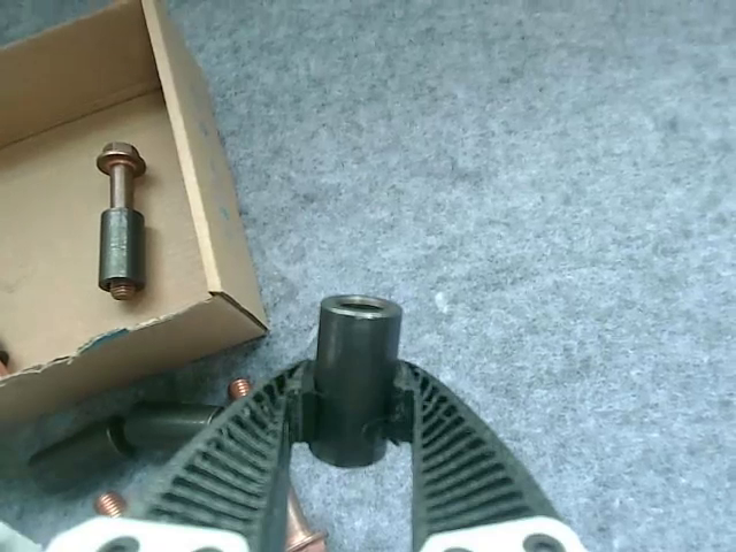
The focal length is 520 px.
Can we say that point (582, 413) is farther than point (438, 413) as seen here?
Yes

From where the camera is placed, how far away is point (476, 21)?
26.2 centimetres

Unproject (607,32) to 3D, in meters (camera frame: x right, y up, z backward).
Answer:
(0.108, 0.117, -0.249)

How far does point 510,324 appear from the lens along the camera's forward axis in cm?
20.6

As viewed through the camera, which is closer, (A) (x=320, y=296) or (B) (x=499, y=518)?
(B) (x=499, y=518)

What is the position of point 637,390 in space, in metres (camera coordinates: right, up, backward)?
(0.094, -0.042, -0.192)

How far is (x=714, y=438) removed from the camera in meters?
0.183

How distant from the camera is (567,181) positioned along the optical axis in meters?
0.225

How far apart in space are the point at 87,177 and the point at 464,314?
7.68 inches

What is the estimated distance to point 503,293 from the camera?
21.1 centimetres

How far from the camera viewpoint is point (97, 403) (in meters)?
0.217

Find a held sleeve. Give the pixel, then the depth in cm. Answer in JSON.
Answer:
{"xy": [358, 338], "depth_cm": 10.6}

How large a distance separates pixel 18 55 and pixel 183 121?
10.1 centimetres

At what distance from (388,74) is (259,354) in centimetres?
14.9

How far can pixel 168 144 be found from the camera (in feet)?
0.847

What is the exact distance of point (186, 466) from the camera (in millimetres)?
85

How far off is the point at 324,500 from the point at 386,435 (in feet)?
0.309

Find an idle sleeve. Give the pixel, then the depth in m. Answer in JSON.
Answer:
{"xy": [151, 431], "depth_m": 0.195}

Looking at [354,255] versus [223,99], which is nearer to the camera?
[354,255]
